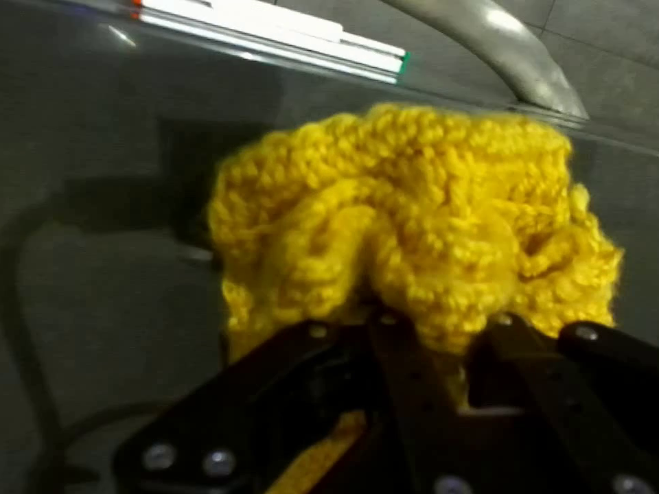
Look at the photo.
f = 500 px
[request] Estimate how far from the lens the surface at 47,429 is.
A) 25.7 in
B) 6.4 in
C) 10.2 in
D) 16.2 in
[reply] B
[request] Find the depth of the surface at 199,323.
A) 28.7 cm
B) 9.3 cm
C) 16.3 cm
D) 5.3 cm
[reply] C
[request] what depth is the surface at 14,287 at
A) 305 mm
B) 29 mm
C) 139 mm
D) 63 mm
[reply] C
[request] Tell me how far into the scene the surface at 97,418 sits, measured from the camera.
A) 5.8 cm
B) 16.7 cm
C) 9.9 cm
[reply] B
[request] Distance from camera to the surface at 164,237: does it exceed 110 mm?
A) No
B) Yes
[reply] B
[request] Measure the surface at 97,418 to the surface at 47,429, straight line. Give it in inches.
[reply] 0.6 in
